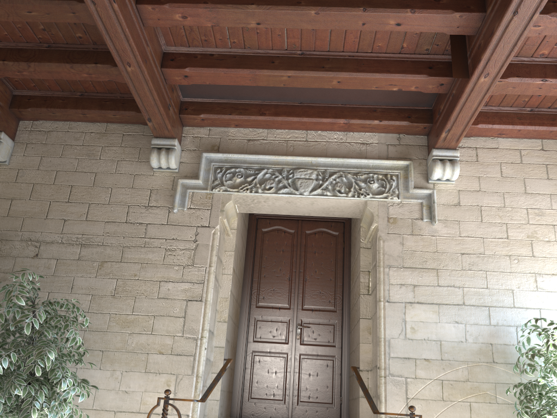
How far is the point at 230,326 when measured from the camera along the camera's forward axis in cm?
417

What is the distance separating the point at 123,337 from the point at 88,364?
303 millimetres

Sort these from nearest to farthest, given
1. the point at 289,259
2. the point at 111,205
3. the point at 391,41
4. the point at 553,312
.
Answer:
the point at 391,41 → the point at 553,312 → the point at 111,205 → the point at 289,259

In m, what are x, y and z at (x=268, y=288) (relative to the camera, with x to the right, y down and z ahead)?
(-0.10, 0.58, 4.90)

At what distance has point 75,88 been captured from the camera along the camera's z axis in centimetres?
407

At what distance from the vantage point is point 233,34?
3.36 metres

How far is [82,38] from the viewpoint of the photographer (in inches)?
138

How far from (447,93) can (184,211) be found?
2212 mm

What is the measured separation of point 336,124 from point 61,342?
2.66 meters

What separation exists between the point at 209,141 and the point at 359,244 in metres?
1.58

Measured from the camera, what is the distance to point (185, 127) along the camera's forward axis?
4198 mm

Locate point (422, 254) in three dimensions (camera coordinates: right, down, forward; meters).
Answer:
(1.12, 0.18, 3.73)

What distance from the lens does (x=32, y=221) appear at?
12.9 ft

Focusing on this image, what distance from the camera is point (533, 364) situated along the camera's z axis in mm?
2951

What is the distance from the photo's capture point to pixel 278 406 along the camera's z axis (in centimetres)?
450

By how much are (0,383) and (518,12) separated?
3.48 meters

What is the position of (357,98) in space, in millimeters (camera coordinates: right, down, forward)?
(639, -1082, 3916)

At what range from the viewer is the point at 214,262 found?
3783 mm

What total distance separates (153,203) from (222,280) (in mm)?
858

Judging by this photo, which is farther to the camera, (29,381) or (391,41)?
(391,41)

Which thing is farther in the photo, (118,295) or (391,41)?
(118,295)

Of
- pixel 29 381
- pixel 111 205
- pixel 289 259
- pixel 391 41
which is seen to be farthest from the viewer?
pixel 289 259

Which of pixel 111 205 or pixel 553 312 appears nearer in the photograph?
pixel 553 312
